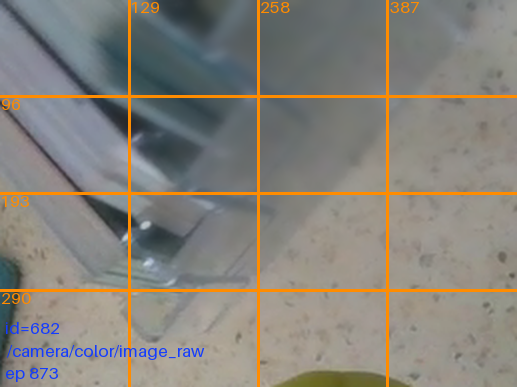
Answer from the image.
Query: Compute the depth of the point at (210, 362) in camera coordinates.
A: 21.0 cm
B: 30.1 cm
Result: A: 21.0 cm
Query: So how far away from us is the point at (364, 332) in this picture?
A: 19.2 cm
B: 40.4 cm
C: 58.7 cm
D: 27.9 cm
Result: A: 19.2 cm
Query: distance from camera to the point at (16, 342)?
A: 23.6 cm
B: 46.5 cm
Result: A: 23.6 cm
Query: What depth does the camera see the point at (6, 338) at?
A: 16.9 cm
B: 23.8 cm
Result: B: 23.8 cm
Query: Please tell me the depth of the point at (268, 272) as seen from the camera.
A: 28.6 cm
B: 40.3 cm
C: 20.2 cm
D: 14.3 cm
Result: C: 20.2 cm
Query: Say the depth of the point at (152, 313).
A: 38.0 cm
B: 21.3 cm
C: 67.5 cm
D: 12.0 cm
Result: B: 21.3 cm
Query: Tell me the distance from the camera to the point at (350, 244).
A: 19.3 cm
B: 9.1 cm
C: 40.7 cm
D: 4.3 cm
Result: A: 19.3 cm
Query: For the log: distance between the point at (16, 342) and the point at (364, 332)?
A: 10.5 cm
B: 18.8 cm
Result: A: 10.5 cm
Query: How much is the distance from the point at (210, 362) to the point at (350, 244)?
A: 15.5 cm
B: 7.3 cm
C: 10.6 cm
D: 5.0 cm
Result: D: 5.0 cm
